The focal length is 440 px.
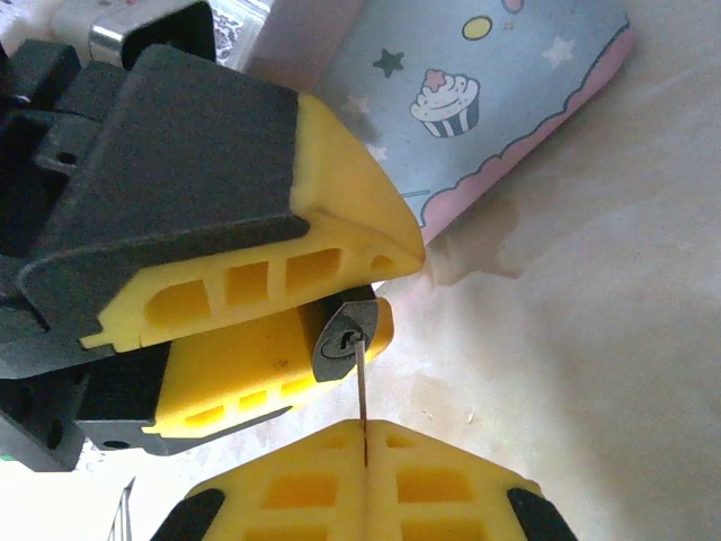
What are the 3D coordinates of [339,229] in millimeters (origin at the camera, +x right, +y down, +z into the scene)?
(-4, -8, 74)

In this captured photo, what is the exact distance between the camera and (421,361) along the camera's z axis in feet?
0.47

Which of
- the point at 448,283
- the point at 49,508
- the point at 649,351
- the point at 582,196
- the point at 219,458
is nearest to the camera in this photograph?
the point at 649,351

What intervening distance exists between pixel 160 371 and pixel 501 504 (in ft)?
0.24

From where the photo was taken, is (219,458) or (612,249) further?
(219,458)

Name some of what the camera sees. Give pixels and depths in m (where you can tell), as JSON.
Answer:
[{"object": "padlock", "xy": [330, 347], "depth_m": 0.099}, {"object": "cupcake-print tin", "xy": [496, 102], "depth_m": 0.106}, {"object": "key", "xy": [362, 395]}]

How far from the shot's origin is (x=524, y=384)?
4.26 inches

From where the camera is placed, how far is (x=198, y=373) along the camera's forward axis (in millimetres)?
97

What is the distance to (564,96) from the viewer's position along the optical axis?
10.6cm

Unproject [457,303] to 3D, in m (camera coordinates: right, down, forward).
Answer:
(0.030, 0.009, 0.138)

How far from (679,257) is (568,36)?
53mm

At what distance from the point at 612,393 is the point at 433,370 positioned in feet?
0.19

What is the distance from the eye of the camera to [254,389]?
0.10m

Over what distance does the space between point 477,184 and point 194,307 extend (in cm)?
8.4

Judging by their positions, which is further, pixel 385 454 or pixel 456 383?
pixel 456 383

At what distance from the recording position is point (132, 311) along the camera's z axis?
2.59 inches

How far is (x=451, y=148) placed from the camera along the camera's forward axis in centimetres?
11.4

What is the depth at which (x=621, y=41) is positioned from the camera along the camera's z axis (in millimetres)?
100
